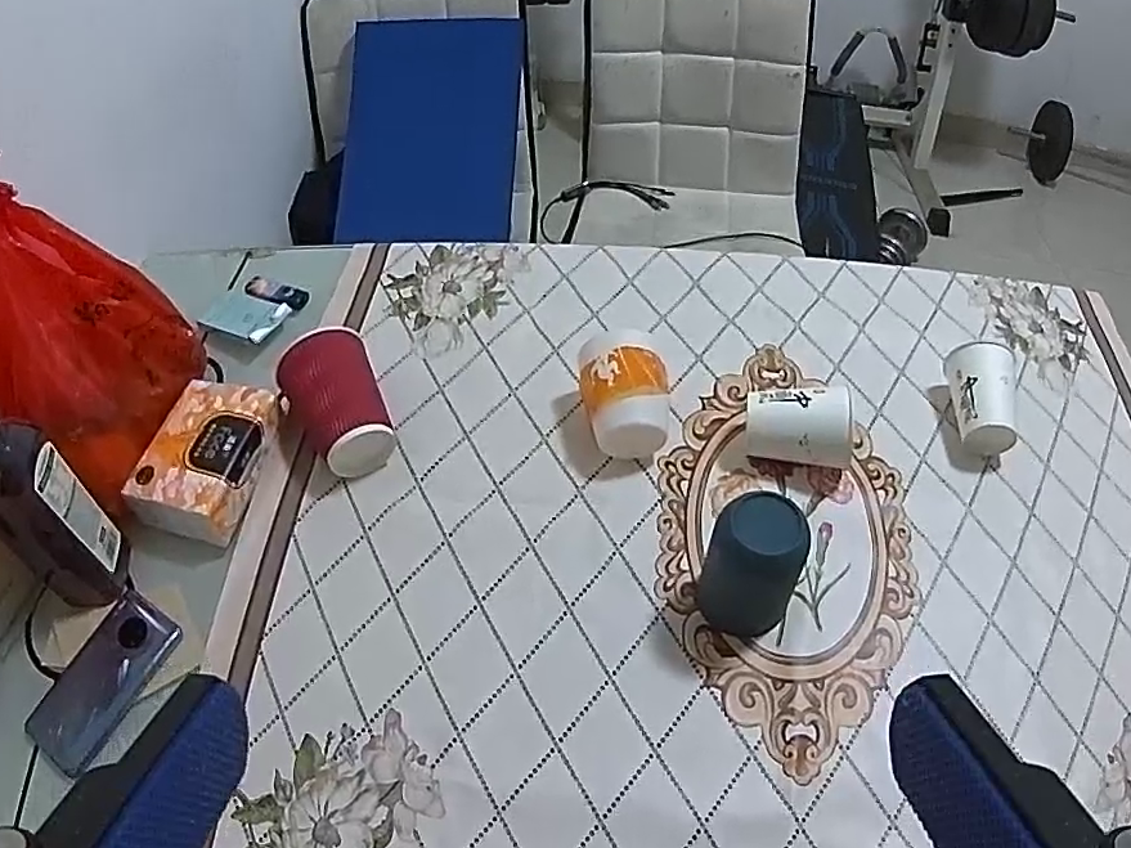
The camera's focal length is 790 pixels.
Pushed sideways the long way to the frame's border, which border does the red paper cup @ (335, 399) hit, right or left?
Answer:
Right.
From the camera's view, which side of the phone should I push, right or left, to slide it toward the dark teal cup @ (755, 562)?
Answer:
Left.
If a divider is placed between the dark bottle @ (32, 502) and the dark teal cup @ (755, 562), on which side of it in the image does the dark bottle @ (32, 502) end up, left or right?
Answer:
Left.
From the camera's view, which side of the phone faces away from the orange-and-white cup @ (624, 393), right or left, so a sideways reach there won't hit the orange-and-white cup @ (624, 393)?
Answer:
Left.
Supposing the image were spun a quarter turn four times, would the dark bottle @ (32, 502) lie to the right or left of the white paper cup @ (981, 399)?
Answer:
Left.
